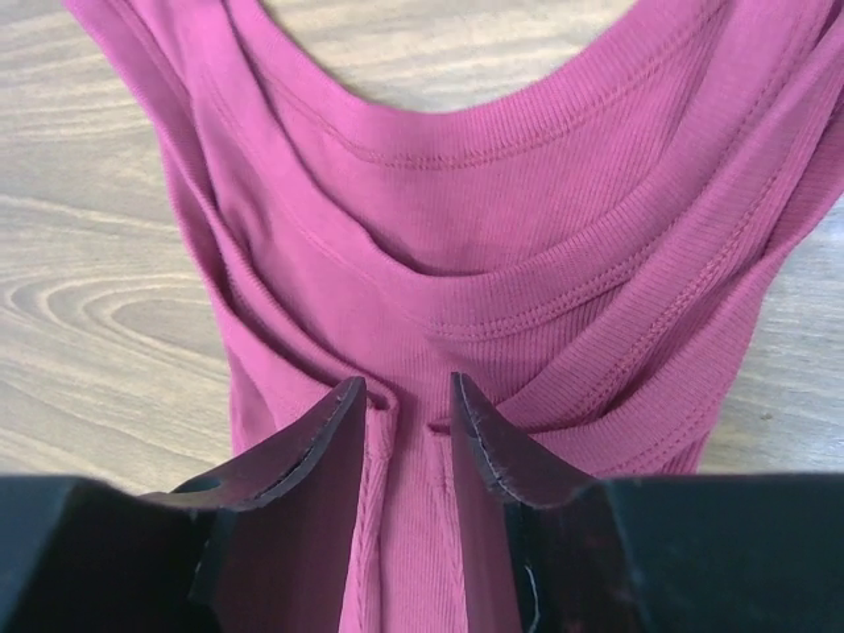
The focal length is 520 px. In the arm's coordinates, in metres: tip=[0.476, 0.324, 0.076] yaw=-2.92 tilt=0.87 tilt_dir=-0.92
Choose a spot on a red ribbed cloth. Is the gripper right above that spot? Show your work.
Red ribbed cloth: at (572, 240)
Where the gripper would land: (451, 367)
Offset right in the image ≈ 0.040 m
Offset up in the image ≈ 0.041 m
Image right, in the arm's axes = (cos(yaw), sin(yaw)) = (cos(-2.92), sin(-2.92)) = (-0.976, -0.220)
Image up, in the arm's axes = (-sin(yaw), cos(yaw)) = (0.220, -0.976)
Move = offset right · image right + offset up · image up = 0.040 · (-0.976, -0.220) + 0.041 · (0.220, -0.976) = (-0.030, -0.049) m
Target = tip + move = (0.476, 0.324) + (-0.030, -0.049) = (0.446, 0.275) m
Distance to move = √((-0.030)² + (-0.049)²) = 0.057 m
Lined up (within 0.02 m)? 0.057 ≥ 0.02, so no
